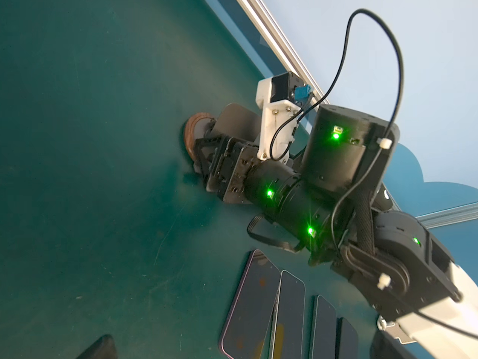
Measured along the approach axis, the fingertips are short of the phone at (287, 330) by 19 cm.
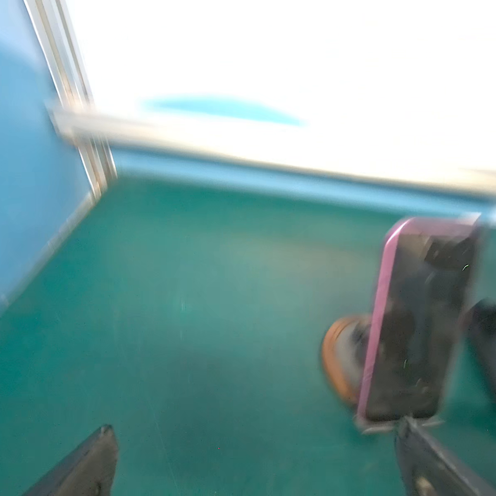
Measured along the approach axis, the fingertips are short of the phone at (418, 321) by 8 cm.
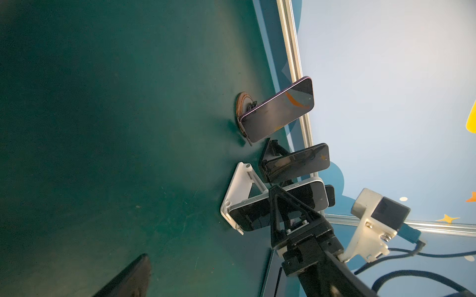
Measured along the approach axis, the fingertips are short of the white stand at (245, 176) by 21 cm.
